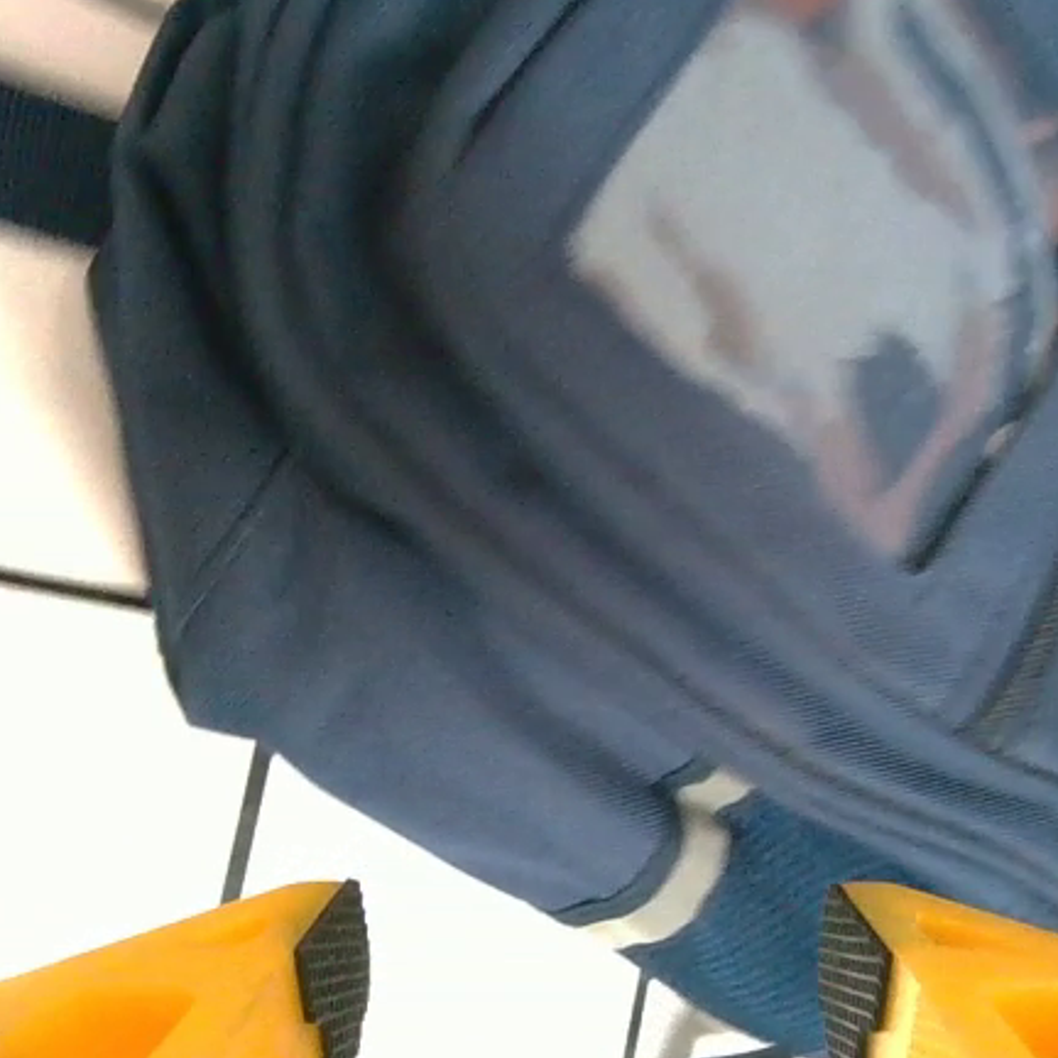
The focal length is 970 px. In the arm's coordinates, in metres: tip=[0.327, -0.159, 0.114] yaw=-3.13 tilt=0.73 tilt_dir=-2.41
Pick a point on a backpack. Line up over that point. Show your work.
Backpack: at (780, 473)
Spot straight below the gripper: (329, 787)
Offset right in the picture ≈ 0.062 m
Offset up in the picture ≈ 0.051 m
Picture right, in the arm's axes = (cos(yaw), sin(yaw)) = (cos(-3.13), sin(-3.13)) = (-1.000, -0.012)
Picture up, in the arm's axes = (-sin(yaw), cos(yaw)) = (0.012, -1.000)
Move = offset right × picture right + offset up × picture up = 0.062 × (-1.000, -0.012) + 0.051 × (0.012, -1.000) = (-0.061, -0.052) m
New position = tip + move = (0.327, -0.159) + (-0.061, -0.052) = (0.266, -0.211) m
Distance to move = √((-0.061)² + (-0.052)²) = 0.080 m
Lined up before moving (within 0.02 m)? 0.080 ≥ 0.02, so no
